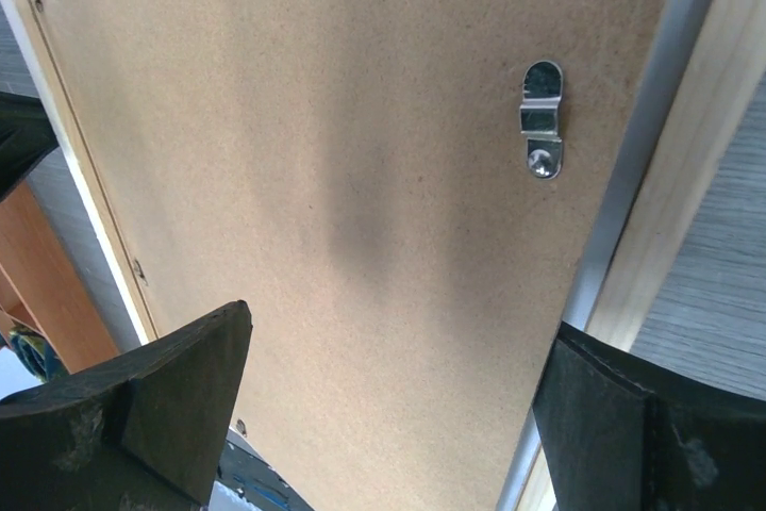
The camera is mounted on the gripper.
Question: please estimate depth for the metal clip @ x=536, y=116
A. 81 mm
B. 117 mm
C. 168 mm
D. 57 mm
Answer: B

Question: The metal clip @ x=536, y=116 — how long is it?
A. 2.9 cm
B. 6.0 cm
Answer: A

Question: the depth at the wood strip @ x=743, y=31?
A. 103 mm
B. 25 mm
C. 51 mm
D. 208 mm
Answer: A

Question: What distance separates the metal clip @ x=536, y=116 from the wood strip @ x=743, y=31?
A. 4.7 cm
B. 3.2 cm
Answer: A

